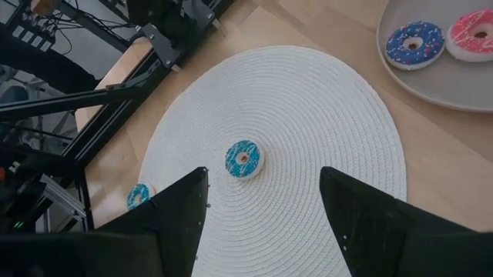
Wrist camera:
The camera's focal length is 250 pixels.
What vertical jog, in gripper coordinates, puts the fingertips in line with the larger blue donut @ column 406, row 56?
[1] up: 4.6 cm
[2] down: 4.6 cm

1

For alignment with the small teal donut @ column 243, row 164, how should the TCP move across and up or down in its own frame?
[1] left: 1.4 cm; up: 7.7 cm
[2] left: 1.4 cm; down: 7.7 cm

2

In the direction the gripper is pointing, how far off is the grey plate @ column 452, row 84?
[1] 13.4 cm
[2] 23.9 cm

1

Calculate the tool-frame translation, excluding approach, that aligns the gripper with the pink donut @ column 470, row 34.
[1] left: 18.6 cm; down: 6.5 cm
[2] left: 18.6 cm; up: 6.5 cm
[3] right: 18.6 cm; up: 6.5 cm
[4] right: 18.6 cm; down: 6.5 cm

3

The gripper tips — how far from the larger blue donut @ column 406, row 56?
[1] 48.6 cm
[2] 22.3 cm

2

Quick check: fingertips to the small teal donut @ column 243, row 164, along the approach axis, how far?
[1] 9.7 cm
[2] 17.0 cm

2

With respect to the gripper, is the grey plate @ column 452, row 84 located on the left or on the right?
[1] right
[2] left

1

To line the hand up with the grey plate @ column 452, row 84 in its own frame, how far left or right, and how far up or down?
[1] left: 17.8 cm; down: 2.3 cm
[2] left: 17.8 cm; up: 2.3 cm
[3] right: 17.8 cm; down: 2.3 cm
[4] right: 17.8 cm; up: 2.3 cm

4

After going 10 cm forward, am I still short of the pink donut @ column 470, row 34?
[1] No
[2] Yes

2

